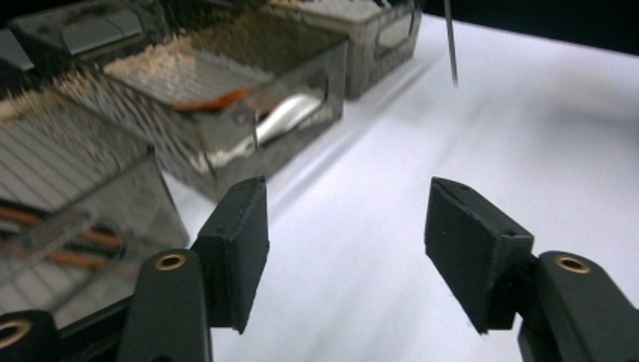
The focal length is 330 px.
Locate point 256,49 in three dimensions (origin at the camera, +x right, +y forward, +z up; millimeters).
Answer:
(-66, 342, 138)

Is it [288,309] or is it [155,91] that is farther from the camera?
[155,91]

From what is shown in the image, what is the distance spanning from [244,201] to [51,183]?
0.798 feet

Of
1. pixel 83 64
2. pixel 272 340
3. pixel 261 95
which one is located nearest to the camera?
pixel 272 340

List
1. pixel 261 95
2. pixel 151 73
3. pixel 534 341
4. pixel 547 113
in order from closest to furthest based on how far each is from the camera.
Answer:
pixel 534 341
pixel 261 95
pixel 547 113
pixel 151 73

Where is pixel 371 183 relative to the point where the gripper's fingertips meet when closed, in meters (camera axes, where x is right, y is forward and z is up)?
(0.030, 0.138, 0.006)

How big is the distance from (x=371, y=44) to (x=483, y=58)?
0.622ft

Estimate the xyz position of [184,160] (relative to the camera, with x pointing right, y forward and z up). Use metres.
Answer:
(-0.091, 0.220, 0.014)

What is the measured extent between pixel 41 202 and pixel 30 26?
19.1 cm

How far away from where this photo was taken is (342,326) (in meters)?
0.175

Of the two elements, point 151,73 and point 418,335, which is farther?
point 151,73

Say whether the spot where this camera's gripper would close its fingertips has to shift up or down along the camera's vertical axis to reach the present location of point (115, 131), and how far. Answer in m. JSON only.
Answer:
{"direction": "up", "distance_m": 0.034}

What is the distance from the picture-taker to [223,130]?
0.189 m

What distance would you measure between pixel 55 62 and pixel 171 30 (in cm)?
16.4

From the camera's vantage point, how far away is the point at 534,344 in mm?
63

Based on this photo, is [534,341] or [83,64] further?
[83,64]

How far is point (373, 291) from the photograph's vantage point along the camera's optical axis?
18.9cm

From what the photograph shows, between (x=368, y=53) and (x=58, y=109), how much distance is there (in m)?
0.252

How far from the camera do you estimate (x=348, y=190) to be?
245 mm

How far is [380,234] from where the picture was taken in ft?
0.714

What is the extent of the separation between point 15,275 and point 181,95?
0.248 metres

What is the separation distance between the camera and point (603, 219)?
0.228 metres

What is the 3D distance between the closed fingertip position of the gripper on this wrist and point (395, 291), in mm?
101

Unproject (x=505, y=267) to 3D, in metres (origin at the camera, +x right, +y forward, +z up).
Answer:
(0.039, 0.069, -0.018)

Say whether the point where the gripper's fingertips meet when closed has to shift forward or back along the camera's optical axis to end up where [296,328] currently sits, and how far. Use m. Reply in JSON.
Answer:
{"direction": "forward", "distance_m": 0.061}

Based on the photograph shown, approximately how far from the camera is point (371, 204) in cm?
23.6

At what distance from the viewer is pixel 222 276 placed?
0.234 ft
